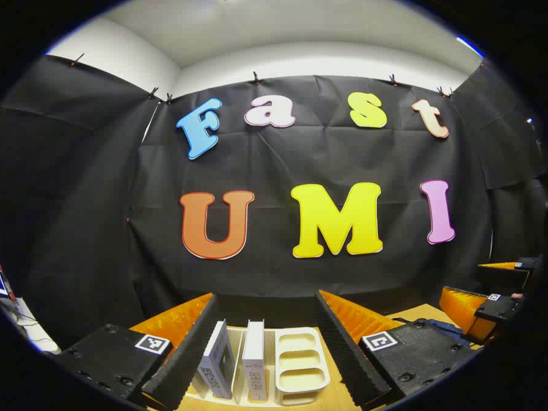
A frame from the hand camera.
Prompt: Tell me the distance between the surface at (353, 226) and the surface at (390, 256). In cm, please. Round it. Leave out the unit.
Response: 20

Prompt: Report the point-to-point distance between the surface at (377, 273) and the surface at (409, 296). In cm, please. Round it. Leave out the unit.
Response: 23

Prompt: Is the surface at (390, 256) in excess of 100 cm from the lens? (Y/N)
Response: N

